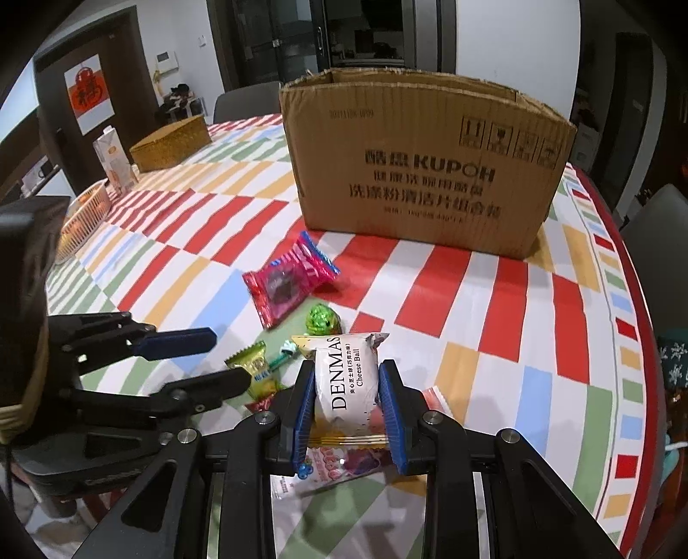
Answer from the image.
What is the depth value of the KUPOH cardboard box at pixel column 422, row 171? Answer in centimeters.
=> 18.5 centimeters.
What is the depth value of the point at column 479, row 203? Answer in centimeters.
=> 19.2 centimeters.
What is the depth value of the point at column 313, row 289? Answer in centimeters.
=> 22.0 centimeters.
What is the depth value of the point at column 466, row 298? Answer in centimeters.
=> 20.8 centimeters.
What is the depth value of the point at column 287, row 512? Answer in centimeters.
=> 12.1 centimeters.
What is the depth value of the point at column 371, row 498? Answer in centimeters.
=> 12.6 centimeters.
